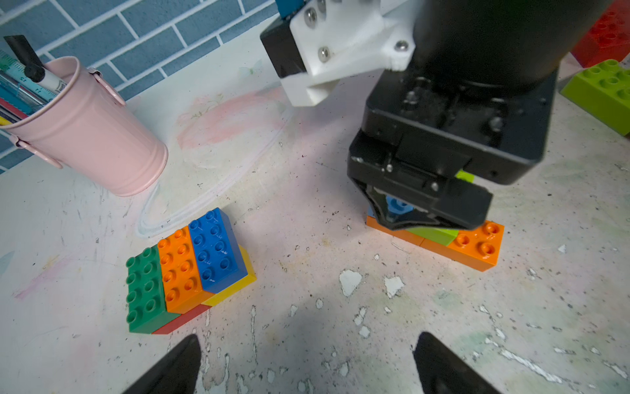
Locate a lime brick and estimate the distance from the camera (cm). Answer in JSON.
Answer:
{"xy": [432, 234], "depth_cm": 16.7}

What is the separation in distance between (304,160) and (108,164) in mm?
226

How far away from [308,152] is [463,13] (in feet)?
0.673

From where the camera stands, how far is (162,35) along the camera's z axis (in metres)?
0.395

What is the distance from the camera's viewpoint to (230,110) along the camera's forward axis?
328mm

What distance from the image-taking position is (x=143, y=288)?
0.183 m

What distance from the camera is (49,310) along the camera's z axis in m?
0.251

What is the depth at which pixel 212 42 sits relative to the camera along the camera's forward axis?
43.5 cm

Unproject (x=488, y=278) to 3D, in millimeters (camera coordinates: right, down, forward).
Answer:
(140, 49, 171)

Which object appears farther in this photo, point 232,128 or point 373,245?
point 232,128

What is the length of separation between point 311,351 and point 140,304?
145mm

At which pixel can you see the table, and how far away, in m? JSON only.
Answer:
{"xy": [307, 154], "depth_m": 0.260}

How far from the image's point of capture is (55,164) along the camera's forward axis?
0.765 feet

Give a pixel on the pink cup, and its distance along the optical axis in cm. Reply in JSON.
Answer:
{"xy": [84, 129], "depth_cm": 22.5}

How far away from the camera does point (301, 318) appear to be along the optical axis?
18.8 centimetres

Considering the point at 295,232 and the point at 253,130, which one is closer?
the point at 295,232

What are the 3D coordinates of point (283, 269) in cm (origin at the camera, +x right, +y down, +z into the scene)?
(-2.4, 5.2, 20.9)

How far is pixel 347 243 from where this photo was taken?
0.675 ft

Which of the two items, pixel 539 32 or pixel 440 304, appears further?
pixel 440 304

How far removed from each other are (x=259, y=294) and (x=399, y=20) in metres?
0.201
